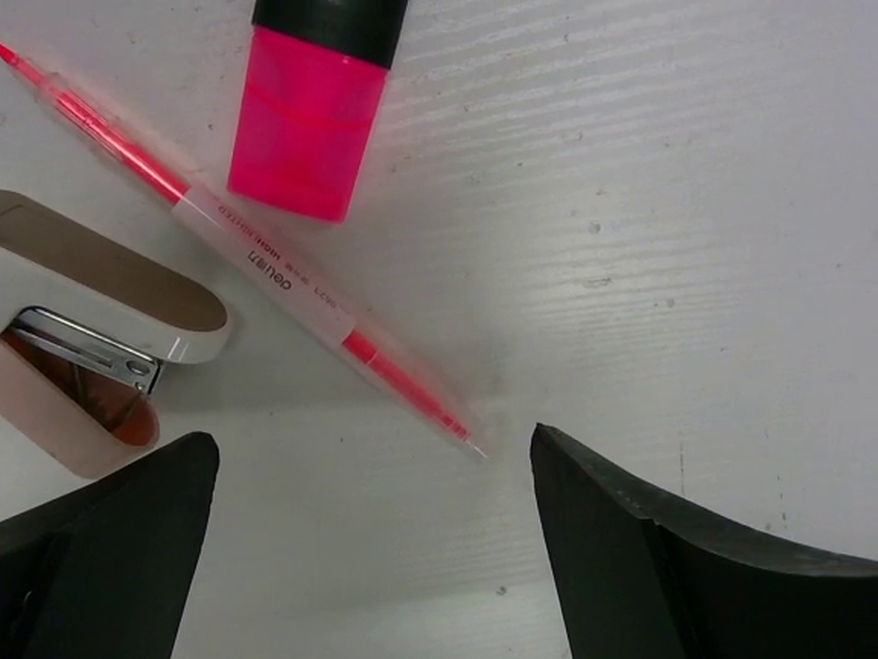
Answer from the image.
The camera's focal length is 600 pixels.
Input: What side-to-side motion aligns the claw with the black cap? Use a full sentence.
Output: The side offset from the fingertips to the black cap works out to 1 mm to the left.
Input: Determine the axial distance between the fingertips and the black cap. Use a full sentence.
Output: Moving straight along its axis, the tool tip reaches the level of the black cap after 36 mm.
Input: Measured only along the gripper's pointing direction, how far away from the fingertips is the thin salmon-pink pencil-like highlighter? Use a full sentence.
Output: Along the gripper's pointing direction, the thin salmon-pink pencil-like highlighter lies ahead of the fingertips by 27 mm.
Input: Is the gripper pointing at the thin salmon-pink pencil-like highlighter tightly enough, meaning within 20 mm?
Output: No
